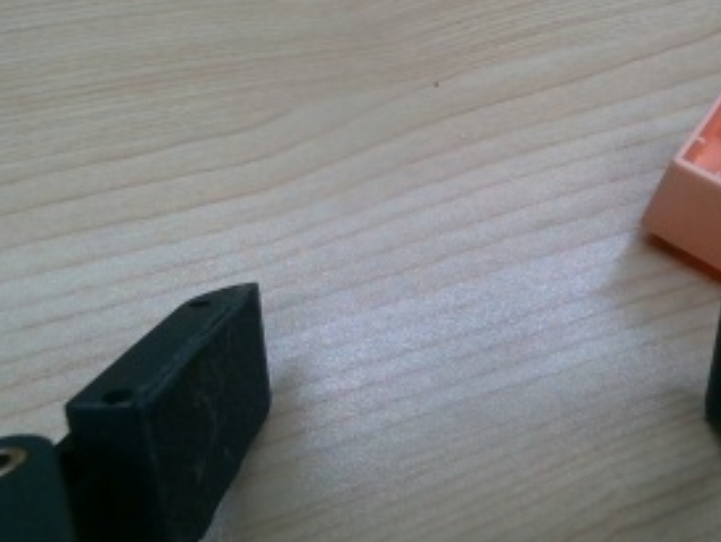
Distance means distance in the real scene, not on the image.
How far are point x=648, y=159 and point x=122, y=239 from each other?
Roughly 11.5 centimetres.
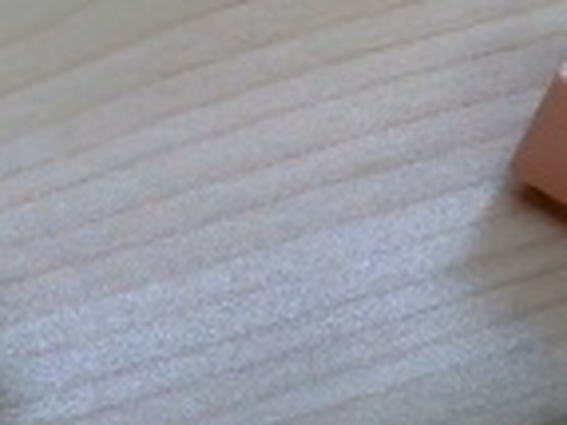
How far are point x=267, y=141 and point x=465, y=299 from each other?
Roughly 3.5 centimetres.
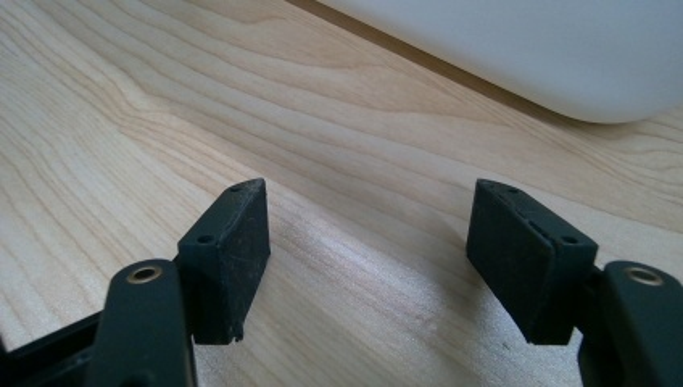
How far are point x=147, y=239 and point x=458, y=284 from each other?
Roughly 9.5 centimetres.
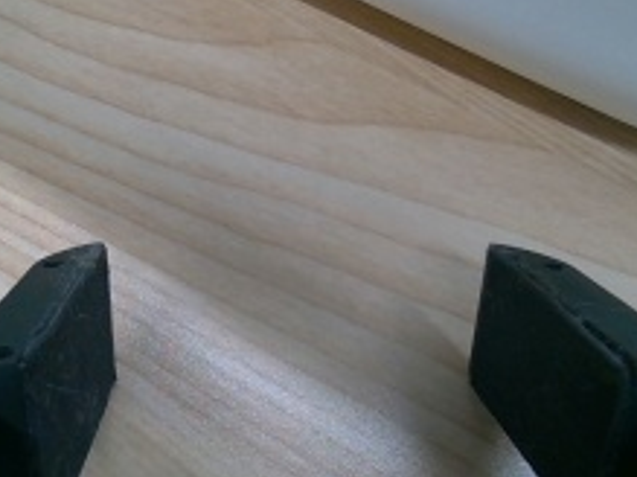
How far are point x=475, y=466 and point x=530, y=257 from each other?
Roughly 3.5 centimetres.
